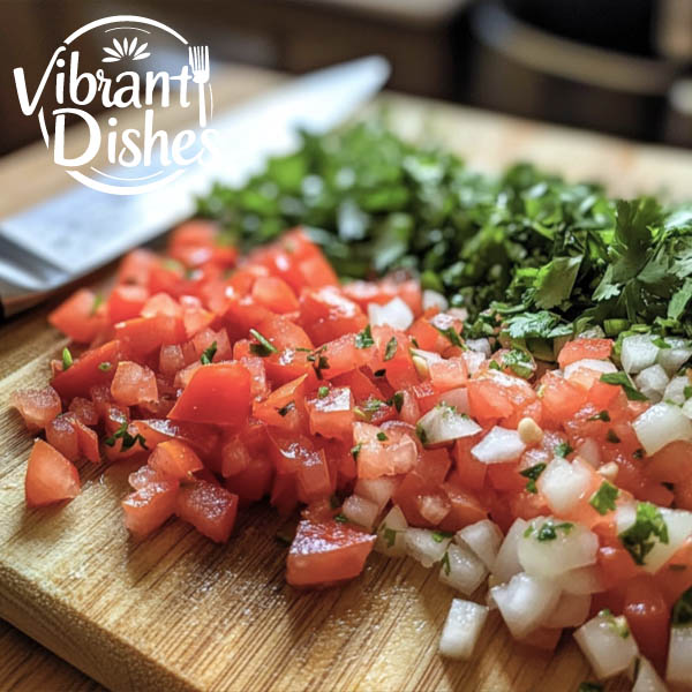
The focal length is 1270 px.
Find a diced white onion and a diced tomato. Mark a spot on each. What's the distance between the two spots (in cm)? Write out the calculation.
Diced white onion: pixel (557, 549), depth ≈ 21.5 cm
Diced tomato: pixel (648, 618), depth ≈ 21.4 cm
Offset across the image ≈ 1.9 cm
Depth offset = 21.5 − 21.4 = 0.1 cm
Total distance = √(offset across the image² + depth offset²) = √(1.9² + 0.1²) = 1.9 cm
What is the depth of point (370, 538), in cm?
22.7
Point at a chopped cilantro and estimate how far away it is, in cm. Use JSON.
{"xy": [645, 532], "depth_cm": 21.2}
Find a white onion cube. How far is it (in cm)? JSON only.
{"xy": [525, 602], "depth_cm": 21.6}
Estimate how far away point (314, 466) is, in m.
0.235
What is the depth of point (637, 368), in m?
0.237
